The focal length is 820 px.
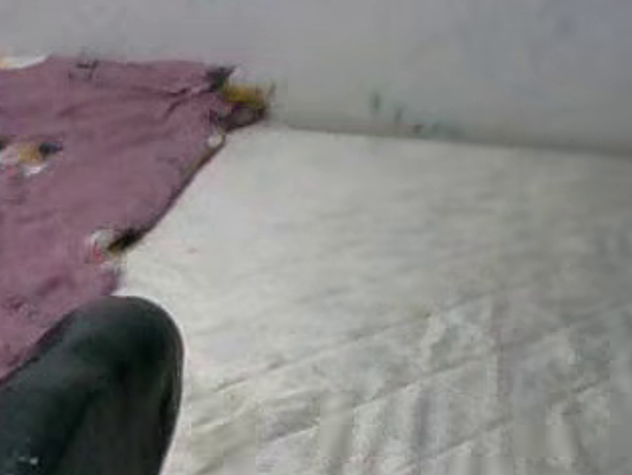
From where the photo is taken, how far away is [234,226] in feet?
3.619

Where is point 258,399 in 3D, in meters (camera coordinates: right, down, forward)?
(-0.053, 0.151, 0.762)

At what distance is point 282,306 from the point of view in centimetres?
91.0

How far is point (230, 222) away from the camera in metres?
1.110

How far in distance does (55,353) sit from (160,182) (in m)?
1.135

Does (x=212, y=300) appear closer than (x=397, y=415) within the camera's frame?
No

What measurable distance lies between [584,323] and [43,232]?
65.0 centimetres

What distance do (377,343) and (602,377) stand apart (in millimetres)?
230

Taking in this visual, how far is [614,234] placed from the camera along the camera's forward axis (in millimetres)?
1078

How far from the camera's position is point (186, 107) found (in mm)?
1415

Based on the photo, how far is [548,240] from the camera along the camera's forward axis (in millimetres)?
1066

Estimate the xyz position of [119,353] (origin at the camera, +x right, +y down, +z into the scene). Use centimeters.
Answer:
(-2.0, 1.2, 8.6)

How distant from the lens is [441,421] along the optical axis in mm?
726

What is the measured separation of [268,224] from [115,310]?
1016 mm

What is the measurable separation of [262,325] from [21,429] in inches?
32.07

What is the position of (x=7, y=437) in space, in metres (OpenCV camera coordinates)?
(-0.025, 0.017, 0.069)

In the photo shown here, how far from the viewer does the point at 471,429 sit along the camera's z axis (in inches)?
28.19

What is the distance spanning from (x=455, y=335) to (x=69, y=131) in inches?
29.56

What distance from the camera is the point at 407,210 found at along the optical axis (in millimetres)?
1155
